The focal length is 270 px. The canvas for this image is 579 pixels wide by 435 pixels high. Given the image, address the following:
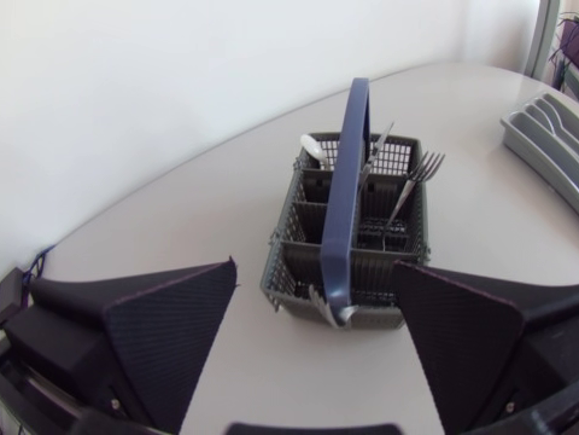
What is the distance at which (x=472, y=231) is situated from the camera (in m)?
0.344

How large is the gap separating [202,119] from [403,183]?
16.51 inches

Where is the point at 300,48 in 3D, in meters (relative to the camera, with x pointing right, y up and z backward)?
(0.018, 0.349, -0.493)

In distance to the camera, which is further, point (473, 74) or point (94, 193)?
point (473, 74)

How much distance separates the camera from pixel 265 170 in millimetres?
495

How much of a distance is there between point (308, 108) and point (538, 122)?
1.703 ft

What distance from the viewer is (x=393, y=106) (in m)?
0.535

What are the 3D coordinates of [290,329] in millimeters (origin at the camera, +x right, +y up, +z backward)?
(-1, -144, -332)

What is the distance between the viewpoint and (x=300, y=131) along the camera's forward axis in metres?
0.540

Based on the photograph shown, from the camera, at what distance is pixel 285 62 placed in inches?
19.83

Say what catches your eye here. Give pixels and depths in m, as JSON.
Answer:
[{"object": "blue handle", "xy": [348, 181], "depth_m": 0.174}]

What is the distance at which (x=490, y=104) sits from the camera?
1.599 ft

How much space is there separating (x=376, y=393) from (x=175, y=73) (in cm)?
58.8

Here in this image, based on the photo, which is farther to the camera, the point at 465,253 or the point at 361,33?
the point at 361,33

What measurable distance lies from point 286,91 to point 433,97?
1.136 ft

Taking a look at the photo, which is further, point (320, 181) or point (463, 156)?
point (463, 156)

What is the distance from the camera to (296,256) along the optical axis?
0.934 ft

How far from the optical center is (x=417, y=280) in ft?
0.282
